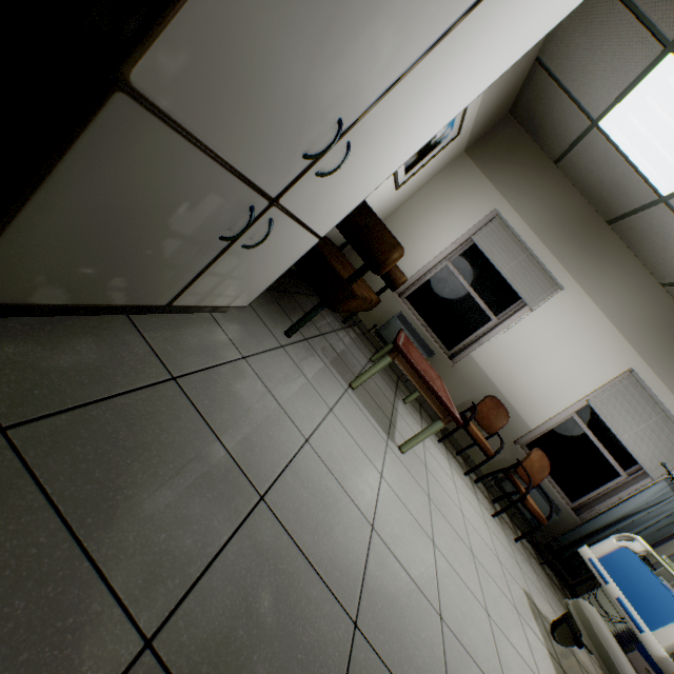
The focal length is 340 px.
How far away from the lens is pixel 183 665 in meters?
0.66

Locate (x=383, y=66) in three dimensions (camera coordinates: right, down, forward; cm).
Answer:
(12, -71, 89)

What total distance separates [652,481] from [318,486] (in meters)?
5.25

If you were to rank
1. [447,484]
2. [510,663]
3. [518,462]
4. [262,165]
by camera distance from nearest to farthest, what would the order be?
[262,165]
[510,663]
[447,484]
[518,462]

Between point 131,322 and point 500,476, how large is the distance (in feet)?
16.9

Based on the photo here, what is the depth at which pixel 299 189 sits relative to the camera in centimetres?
113

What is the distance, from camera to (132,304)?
105 cm

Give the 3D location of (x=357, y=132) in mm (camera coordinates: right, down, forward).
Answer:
(65, -652, 1073)

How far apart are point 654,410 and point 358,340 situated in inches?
152

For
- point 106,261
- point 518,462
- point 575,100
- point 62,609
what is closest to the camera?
point 62,609

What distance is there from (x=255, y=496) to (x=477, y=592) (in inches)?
71.9

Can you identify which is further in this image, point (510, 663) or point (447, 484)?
point (447, 484)

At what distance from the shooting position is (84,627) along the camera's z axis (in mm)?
579

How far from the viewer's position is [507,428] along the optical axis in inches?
186

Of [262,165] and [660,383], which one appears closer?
[262,165]

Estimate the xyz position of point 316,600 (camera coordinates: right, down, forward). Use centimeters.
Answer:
(-6, 80, 102)

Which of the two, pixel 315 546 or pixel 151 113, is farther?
pixel 315 546

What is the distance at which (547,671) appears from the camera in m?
2.14

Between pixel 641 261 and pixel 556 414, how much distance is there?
85.6 inches

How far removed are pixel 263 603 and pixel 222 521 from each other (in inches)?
9.0

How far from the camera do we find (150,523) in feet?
2.55

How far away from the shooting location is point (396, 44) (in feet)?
2.79

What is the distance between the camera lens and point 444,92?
1.24 metres
